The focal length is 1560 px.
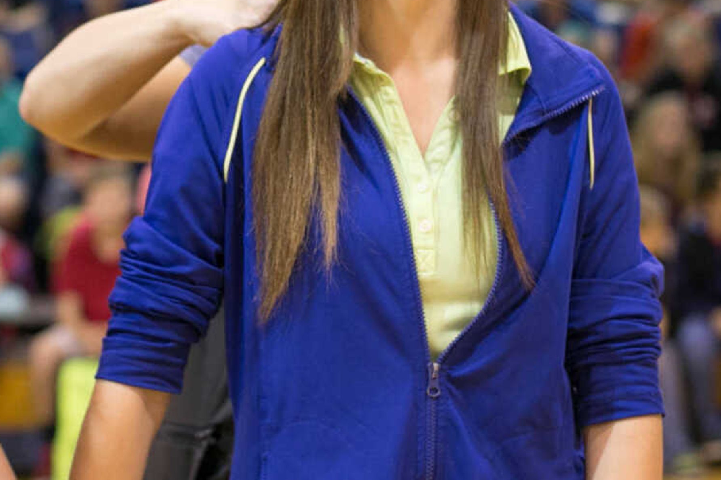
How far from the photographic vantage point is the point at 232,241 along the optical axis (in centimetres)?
149

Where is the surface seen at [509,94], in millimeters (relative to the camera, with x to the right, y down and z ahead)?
(144, -142, 1524)

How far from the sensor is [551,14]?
7660 millimetres

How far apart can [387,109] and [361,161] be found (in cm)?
7

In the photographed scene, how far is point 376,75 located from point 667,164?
5251 millimetres

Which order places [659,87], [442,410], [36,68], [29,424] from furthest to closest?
[659,87] → [29,424] → [36,68] → [442,410]

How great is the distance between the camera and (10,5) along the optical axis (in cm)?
884

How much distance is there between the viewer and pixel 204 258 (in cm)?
149

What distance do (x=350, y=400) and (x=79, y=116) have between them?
0.62 meters

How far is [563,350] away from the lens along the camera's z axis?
4.86 ft

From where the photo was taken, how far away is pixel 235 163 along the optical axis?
1477 mm

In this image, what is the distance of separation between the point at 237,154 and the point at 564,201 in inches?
12.3

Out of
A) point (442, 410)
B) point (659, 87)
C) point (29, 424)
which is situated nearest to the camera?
point (442, 410)

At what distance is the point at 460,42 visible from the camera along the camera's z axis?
153 cm

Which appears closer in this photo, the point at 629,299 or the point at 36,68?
the point at 629,299

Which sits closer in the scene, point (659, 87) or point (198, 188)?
point (198, 188)

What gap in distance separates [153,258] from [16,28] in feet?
24.1

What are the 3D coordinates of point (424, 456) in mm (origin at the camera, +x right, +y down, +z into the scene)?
(57, 195, 1410)

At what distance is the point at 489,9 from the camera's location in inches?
59.9

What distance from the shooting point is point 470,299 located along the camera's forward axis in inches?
57.3

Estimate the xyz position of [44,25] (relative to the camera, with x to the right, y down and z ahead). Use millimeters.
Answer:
(-1778, -1213, 8653)

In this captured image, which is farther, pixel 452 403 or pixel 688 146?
pixel 688 146

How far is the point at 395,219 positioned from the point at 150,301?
0.25m
